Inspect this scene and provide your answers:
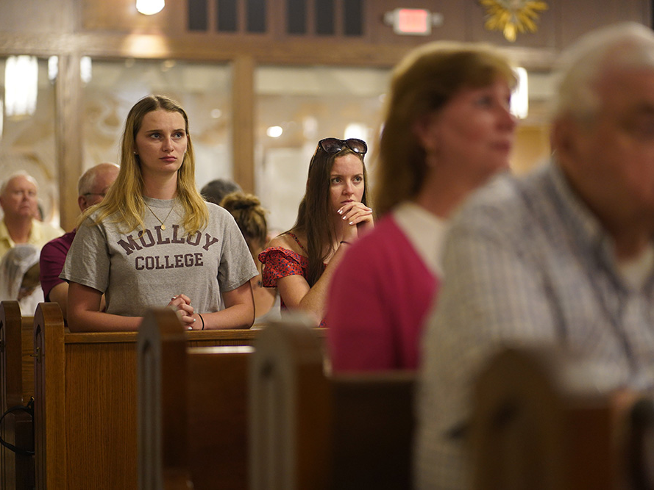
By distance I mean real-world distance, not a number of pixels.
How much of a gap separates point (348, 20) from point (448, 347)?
13.9m

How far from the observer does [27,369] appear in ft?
24.2

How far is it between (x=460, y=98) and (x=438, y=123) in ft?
0.21

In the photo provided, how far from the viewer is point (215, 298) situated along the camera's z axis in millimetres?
6758

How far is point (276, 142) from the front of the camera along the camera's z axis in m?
16.2

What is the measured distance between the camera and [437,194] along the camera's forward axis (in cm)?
341

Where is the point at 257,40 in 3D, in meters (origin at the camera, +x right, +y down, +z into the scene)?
(-0.60, -1.77, 15.87)

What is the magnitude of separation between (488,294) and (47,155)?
1297 cm

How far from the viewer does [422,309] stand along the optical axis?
10.3 feet

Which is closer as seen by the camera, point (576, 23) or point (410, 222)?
point (410, 222)

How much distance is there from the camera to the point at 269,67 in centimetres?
1608

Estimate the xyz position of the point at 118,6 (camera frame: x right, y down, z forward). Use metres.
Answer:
(-1.73, -1.99, 15.29)

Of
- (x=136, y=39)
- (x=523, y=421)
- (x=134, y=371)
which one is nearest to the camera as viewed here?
(x=523, y=421)

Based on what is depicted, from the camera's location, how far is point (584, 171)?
2747 millimetres

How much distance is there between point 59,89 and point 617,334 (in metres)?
12.8

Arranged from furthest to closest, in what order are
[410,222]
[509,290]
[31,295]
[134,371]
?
[31,295] > [134,371] > [410,222] > [509,290]

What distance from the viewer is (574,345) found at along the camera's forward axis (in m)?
2.59

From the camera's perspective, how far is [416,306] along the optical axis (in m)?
3.14

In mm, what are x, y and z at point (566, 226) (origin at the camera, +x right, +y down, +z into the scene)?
(353, -27, 2708)

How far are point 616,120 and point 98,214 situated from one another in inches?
163

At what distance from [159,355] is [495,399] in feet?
5.82

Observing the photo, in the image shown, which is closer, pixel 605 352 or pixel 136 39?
pixel 605 352

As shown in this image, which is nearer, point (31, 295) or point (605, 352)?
point (605, 352)
